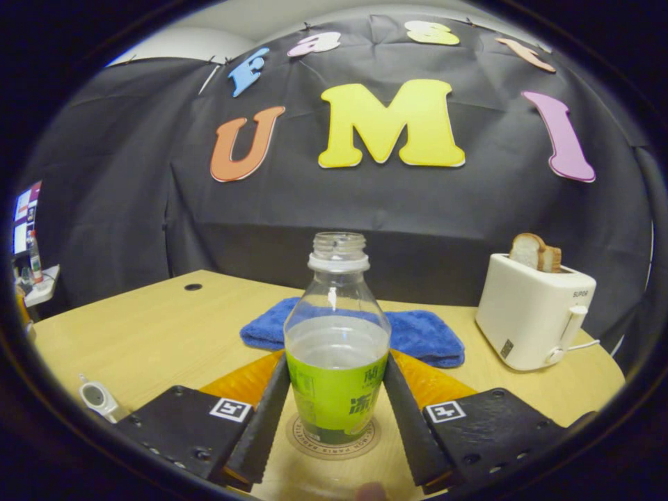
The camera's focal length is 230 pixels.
| more distant: the spot at pixel <439, 385> or the spot at pixel <337, 108> | The spot at pixel <337, 108>. |
| estimated depth of the spot at pixel <401, 301> | 20 inches. |
| distance between the spot at pixel <467, 397> and the spot at pixel <401, 301> | 18 inches. |
| the spot at pixel <273, 313> observed depth | 14 inches. |
| sensor-to-spot at pixel <467, 397> distance | 2 inches. |
| the spot at pixel <227, 349> depth value | 11 inches. |
